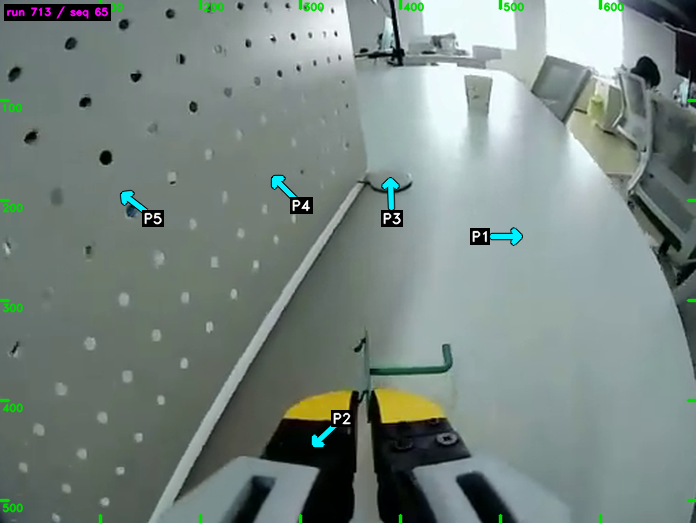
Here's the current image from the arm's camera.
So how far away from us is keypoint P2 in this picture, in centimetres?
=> 6.6
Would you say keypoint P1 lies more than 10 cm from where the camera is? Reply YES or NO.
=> YES.
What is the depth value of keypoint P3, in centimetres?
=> 33.0
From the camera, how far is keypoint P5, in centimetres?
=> 8.8
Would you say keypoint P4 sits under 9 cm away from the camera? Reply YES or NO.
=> NO.
